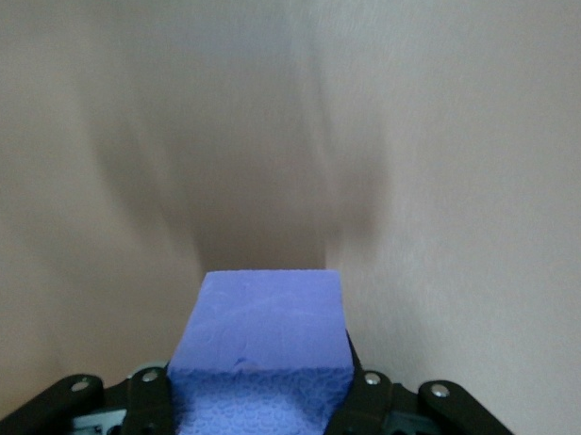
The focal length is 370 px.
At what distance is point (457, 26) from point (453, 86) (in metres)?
0.025

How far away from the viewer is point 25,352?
0.746ft

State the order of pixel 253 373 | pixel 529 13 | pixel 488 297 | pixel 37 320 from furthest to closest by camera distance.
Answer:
1. pixel 37 320
2. pixel 488 297
3. pixel 529 13
4. pixel 253 373

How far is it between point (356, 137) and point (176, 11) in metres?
0.103

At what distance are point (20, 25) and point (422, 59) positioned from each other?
19.4 centimetres

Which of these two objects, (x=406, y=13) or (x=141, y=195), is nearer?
(x=406, y=13)

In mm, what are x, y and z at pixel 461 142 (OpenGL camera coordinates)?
(81, 35, -171)

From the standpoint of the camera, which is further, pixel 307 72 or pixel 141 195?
pixel 141 195

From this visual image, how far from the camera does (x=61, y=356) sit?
225 millimetres

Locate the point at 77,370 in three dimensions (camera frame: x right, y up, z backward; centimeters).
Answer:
(-13.2, -9.5, -22.7)

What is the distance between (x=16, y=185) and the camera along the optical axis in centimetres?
20.1

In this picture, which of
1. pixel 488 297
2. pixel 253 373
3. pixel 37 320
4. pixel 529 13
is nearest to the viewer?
pixel 253 373

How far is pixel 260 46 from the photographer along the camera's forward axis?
0.559 ft

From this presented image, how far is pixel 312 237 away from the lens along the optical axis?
19.0cm

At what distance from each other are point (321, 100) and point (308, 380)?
0.404 feet

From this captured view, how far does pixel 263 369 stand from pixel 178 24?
0.515 ft

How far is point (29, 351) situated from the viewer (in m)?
0.227

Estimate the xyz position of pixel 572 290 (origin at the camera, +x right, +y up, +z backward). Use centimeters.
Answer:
(14.3, -3.7, -18.2)

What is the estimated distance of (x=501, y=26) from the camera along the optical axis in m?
0.158

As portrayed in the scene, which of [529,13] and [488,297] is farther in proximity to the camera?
[488,297]

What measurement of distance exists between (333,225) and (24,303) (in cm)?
19.0

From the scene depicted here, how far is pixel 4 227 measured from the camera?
20.8 centimetres

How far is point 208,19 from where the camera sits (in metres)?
0.170
